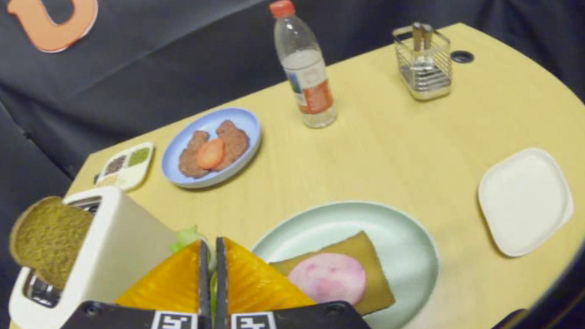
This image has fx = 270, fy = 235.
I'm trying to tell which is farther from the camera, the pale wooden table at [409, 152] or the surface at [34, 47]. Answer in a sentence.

Of the pale wooden table at [409, 152] and the surface at [34, 47], the more distant from the viewpoint is the surface at [34, 47].

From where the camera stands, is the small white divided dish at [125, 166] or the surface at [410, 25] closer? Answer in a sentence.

Looking at the small white divided dish at [125, 166] and the surface at [410, 25], the camera sits closer to the small white divided dish at [125, 166].

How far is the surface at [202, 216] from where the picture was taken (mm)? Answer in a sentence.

Looking through the camera, the surface at [202, 216] is about 385 millimetres away.

